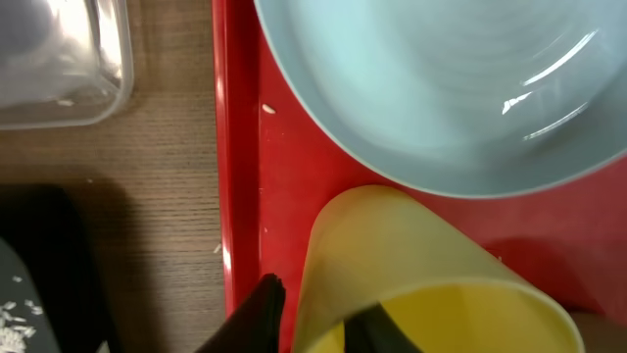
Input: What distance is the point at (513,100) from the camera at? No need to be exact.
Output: In this image, the depth of the point at (513,100) is roughly 0.14 m.
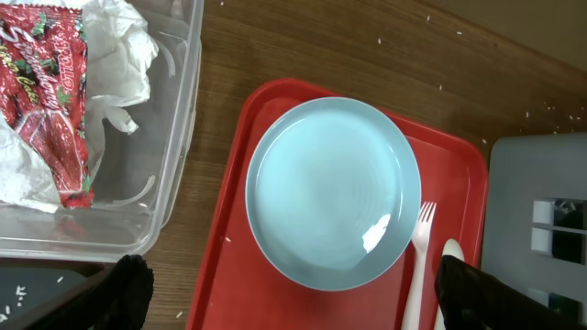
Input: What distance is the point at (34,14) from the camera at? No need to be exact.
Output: In this image, the depth of the point at (34,14) is roughly 0.19 m.
